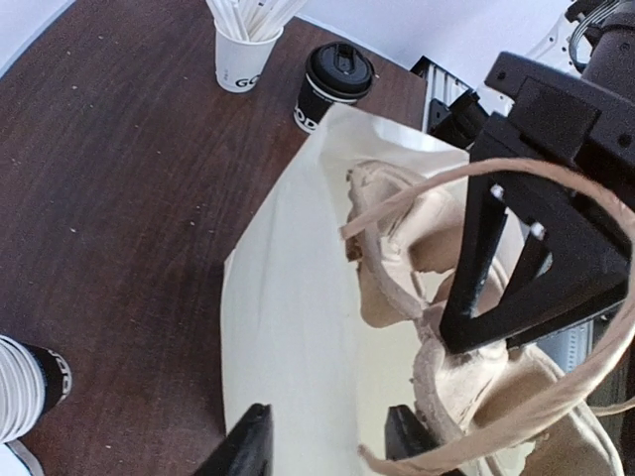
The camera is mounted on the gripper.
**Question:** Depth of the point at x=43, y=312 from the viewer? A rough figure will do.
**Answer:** 28 cm

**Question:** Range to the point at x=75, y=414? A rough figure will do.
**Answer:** 27 cm

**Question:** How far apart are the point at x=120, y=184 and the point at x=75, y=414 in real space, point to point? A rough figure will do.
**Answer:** 28 cm

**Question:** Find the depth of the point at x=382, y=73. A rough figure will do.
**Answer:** 56 cm

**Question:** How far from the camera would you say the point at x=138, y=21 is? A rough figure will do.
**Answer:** 41 cm

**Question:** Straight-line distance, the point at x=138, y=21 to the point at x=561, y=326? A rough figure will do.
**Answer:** 66 cm

